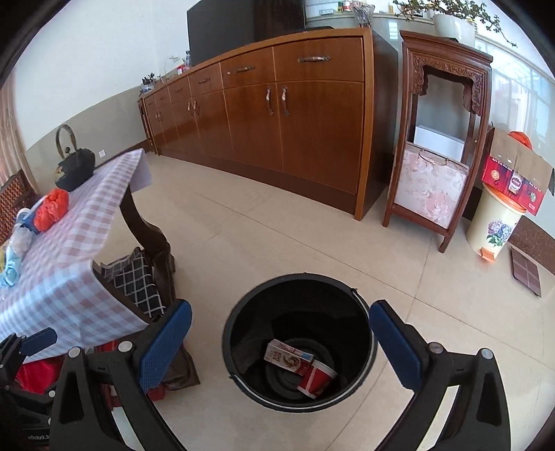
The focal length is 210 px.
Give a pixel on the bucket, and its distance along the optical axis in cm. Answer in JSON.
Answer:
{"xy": [298, 341], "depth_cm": 48.8}

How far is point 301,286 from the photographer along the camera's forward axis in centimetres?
38.8

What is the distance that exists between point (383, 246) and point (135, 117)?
3029mm

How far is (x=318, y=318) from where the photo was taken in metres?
0.44

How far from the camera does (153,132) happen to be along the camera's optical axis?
1.84 metres

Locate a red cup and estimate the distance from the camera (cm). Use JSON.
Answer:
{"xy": [317, 378], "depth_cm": 38.8}

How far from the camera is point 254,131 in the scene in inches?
38.02

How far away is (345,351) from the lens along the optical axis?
0.39 m

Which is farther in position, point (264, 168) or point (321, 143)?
point (264, 168)

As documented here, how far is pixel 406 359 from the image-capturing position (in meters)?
0.06

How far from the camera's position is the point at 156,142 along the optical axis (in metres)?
1.95

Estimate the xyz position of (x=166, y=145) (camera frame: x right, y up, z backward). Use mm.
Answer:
(-1148, 949, -1776)

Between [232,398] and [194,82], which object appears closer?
[232,398]

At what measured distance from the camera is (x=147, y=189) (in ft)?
4.48

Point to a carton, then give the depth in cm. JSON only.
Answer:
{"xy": [288, 357], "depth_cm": 44.3}

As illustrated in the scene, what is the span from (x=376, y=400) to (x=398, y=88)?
3.988 ft

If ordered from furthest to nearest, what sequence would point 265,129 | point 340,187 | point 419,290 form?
point 265,129 > point 340,187 > point 419,290

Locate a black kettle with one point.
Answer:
(74, 166)

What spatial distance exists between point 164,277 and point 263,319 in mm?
391

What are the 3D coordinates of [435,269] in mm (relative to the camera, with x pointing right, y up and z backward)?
(574, -111, -630)

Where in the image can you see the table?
(59, 270)

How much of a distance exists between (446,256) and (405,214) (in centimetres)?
25.3

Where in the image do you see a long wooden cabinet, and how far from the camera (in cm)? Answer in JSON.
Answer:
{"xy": [277, 118], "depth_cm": 83.2}
